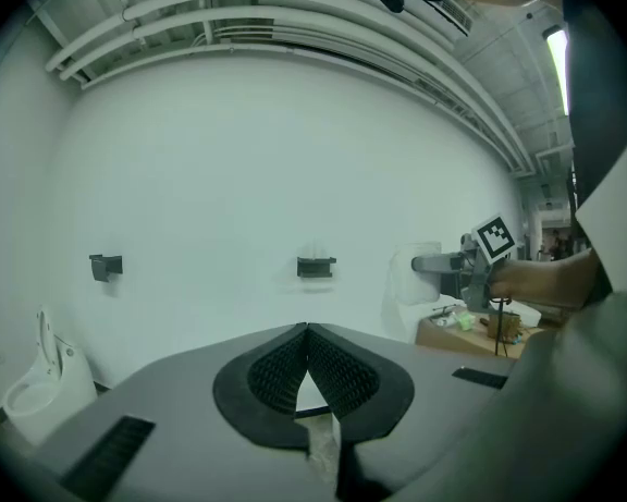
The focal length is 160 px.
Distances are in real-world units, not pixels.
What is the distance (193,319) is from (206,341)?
0.457ft

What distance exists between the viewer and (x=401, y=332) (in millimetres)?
1062

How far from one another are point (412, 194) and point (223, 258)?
1.26 m

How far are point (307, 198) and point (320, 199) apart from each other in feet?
0.24

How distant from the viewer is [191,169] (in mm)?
669

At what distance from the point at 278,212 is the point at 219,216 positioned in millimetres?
294

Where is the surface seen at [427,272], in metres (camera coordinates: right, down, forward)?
(0.189, 0.037, 0.244)

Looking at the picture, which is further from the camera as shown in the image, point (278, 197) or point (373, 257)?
point (373, 257)

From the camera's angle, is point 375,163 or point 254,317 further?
point 375,163

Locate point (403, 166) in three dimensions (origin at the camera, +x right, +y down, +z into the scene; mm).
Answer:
(648, -603, 1023)

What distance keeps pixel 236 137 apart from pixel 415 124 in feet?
4.66

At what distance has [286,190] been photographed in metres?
0.81

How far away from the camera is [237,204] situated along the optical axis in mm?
745

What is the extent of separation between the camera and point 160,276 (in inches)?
25.42

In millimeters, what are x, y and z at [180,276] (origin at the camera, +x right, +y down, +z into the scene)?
(-666, 130, 677)

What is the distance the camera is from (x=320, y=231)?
86.5cm

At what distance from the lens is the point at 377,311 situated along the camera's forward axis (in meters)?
0.99

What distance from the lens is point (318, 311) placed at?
87.7 cm

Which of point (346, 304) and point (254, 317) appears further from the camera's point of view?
point (346, 304)

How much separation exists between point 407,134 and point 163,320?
2064 millimetres

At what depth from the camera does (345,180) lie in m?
0.90
